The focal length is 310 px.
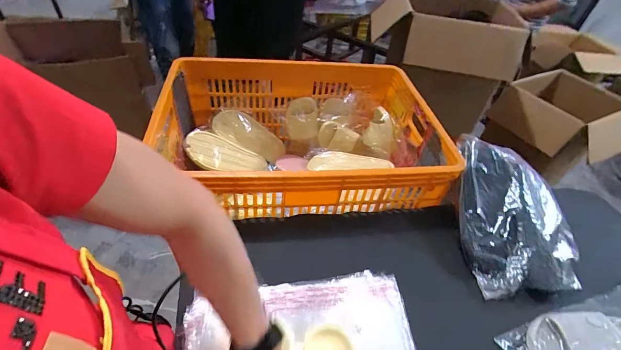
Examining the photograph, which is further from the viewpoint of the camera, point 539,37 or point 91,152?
point 539,37

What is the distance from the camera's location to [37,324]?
0.145 meters

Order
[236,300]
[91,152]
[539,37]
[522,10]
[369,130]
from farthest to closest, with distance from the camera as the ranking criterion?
1. [539,37]
2. [522,10]
3. [369,130]
4. [236,300]
5. [91,152]

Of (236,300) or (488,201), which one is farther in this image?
(488,201)

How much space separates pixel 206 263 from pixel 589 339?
0.577 meters

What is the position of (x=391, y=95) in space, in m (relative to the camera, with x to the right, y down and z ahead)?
(0.239, -0.233, 0.920)

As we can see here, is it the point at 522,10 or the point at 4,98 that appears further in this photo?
the point at 522,10

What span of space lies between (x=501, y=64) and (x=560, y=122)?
0.403m

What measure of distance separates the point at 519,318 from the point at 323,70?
0.701 metres

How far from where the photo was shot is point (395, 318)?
0.478 metres

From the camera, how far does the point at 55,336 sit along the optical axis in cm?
14.9

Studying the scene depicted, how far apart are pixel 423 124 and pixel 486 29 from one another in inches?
25.77

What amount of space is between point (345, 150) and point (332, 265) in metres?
0.422

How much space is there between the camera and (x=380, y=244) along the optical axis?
0.636 m

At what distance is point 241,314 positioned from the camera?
1.119 ft

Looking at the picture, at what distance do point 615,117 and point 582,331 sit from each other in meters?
1.322

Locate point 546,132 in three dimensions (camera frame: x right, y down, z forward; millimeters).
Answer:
(1109, -201, 1476)

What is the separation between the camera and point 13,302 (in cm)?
14.1

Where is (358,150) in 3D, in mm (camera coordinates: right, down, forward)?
(143, -74, 938)

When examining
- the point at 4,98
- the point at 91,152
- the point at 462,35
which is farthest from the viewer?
the point at 462,35

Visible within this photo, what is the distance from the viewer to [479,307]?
0.566 m

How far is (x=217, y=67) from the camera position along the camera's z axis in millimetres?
855

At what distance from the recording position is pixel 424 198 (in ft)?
2.286
